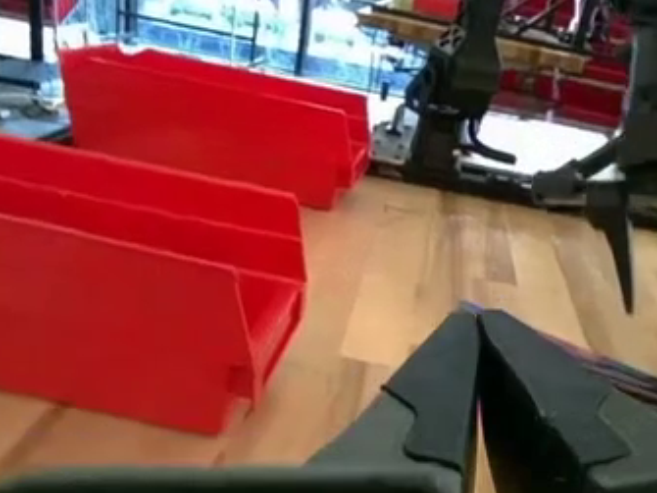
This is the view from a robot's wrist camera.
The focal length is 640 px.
Operator: In this picture, how far from the camera is the spot at pixel column 648, row 83?
Robot: about 41.1 centimetres
Operator: How far back is the spot at pixel column 118, row 22 relative to the spot at pixel column 291, row 177, as seen by the camera?
Robot: about 312.1 centimetres
Operator: Please report the distance between the lens and the spot at pixel column 550, row 350.
Robot: about 8.2 centimetres
Operator: Depth comparison between the spot at pixel column 469, row 6 and the spot at pixel column 6, row 321: which is farther?
Robot: the spot at pixel column 469, row 6
Operator: Camera distance of the spot at pixel column 567, row 197?
Robot: about 45.8 centimetres
